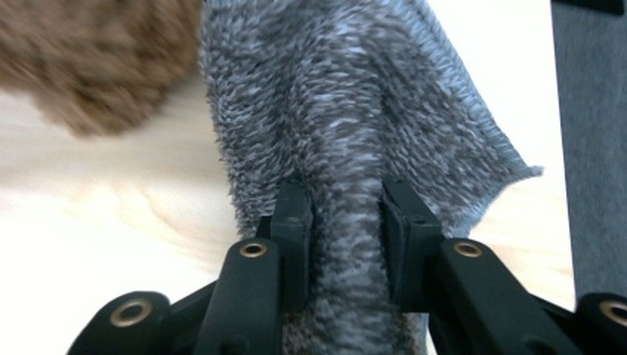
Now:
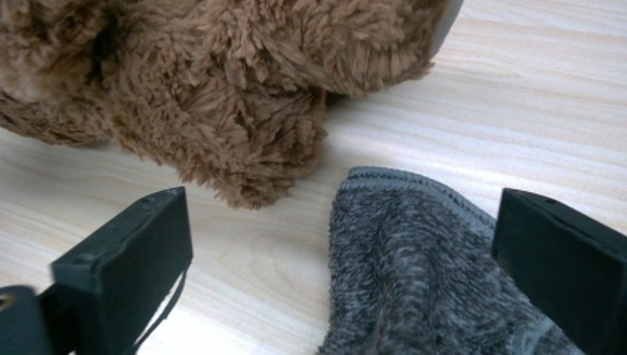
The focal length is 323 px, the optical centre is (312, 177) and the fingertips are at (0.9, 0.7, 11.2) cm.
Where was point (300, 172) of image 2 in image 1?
[169, 72]
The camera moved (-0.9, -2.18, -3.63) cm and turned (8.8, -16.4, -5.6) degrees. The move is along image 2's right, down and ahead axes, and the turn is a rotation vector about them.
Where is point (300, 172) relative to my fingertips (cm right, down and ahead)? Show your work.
Match in image 1: (169, 72)
Lens distortion: small
With the camera's turn undone = (169, 72) rotated by (-8.8, 16.4, 5.6) degrees = (280, 123)
Parallax in y = 123 - 172 = -49 px
Pixels from centre = 123 - 177 = -54 px
Depth = (focal length * move down - pixels from centre * move ahead) / parallax = (323 * (-2.18) - (-54) * (-3.63)) / (-49) = (-704.14 - 196.02) / (-49) = -900.16 / (-49) = 18.4 cm
Right of the camera = (x - centre x) * depth / focal length = (300 - 312) * 18.4 / 323 = -0.7 cm
Down from the camera = (y - centre y) * depth / focal length = (172 - 177) * 18.4 / 323 = -0.3 cm
Offset = (right, down, depth) - fingertips = (-0.7, -0.3, 18.4) - (0.9, 0.7, 11.2) = (-1.6, -1.0, 7.2) cm
Between the fingers? no
